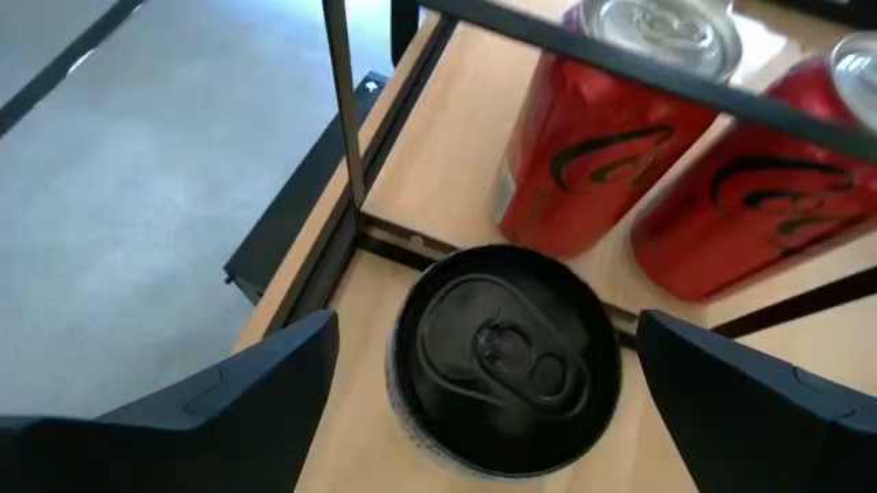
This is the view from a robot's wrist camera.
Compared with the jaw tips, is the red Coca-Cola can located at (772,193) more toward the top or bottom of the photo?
top
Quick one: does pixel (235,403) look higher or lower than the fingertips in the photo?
lower
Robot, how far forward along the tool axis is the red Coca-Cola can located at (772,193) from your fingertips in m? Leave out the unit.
0.061
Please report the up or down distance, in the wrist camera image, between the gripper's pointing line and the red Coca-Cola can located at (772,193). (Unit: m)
up: 0.021
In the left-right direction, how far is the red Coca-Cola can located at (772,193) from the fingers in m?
right: 0.109
